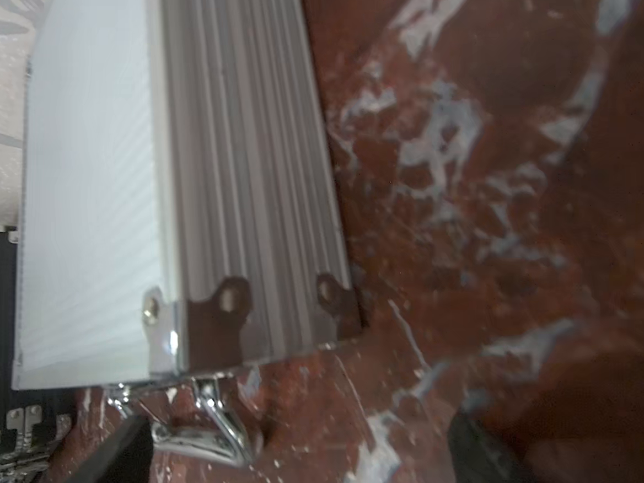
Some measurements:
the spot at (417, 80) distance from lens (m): 0.113
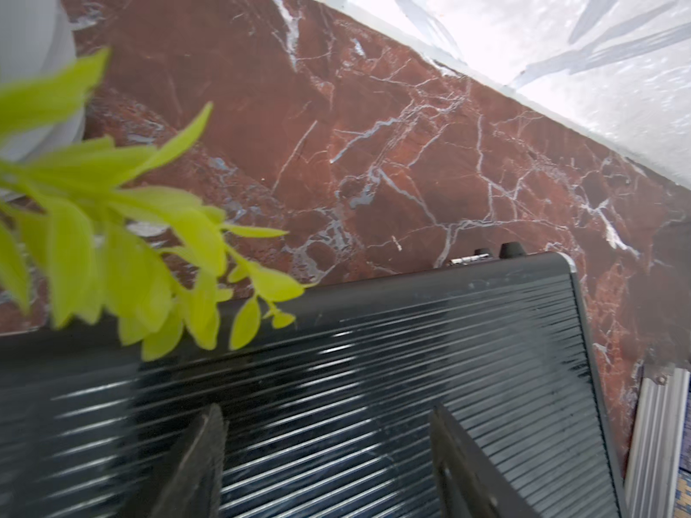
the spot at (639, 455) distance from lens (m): 0.283
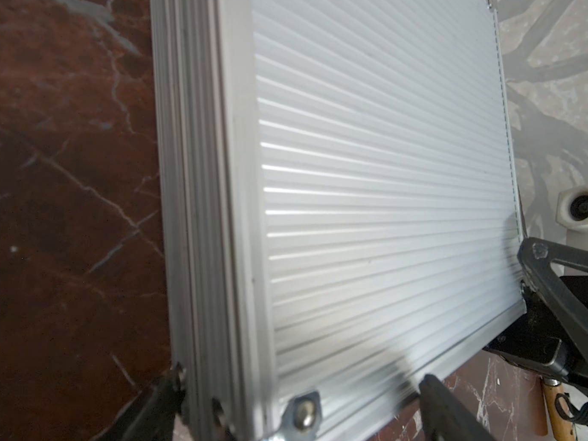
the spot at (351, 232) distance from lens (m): 0.082
